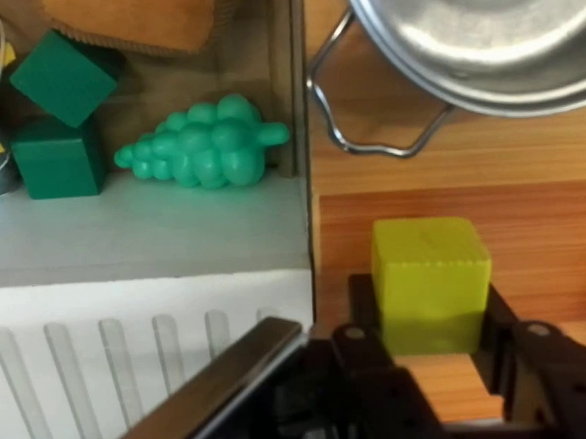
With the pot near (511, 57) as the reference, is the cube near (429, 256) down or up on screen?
Down
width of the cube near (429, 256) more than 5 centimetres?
No
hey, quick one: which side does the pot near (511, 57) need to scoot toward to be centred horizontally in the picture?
Left
